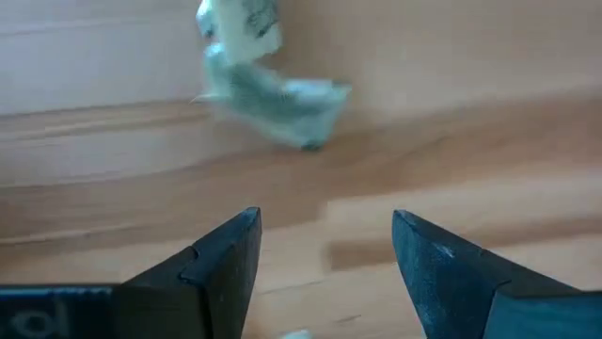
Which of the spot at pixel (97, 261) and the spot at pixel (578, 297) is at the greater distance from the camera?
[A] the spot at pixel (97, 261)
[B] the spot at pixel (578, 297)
[A]
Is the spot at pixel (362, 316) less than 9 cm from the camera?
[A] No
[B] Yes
[A]
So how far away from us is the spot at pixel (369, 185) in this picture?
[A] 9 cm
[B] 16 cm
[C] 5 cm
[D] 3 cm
[B]
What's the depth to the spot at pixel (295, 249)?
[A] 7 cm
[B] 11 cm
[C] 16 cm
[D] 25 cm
[C]
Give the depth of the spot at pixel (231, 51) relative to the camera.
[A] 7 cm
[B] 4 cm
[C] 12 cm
[C]
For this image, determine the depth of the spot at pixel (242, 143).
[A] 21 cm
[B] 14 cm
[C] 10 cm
[B]
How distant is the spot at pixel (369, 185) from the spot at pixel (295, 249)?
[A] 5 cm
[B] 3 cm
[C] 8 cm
[A]
